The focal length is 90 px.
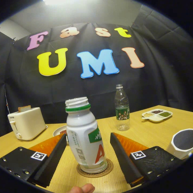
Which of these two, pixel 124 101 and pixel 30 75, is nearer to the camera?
pixel 124 101

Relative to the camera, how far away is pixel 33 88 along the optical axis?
0.61 m

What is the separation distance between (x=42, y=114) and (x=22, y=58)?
2.374 ft

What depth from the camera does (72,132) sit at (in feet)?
0.34

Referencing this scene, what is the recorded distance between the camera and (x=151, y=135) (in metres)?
0.24

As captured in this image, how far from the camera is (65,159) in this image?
0.17 metres

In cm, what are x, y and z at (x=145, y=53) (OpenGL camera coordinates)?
(59.1, 59.8, -81.6)

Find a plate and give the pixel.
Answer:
(59, 130)

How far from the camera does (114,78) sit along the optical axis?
2.424 feet

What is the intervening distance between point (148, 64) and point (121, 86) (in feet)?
2.53

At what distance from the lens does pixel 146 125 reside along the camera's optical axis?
0.33 meters

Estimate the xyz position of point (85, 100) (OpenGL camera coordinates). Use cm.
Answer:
(-1.5, -0.7, -11.4)

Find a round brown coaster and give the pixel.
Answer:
(109, 167)

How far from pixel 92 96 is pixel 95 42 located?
2.118 ft

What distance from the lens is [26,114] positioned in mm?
292

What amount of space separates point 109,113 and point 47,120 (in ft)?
1.69

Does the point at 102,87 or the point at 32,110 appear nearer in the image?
the point at 32,110

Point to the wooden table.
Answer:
(157, 131)

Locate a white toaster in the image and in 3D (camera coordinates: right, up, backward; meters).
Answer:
(26,122), at (-0.301, -0.130, -0.278)

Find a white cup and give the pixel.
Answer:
[185, 142]

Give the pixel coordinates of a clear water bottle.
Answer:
(122, 109)

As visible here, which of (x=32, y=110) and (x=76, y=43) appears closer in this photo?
(x=32, y=110)

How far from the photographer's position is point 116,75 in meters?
0.75
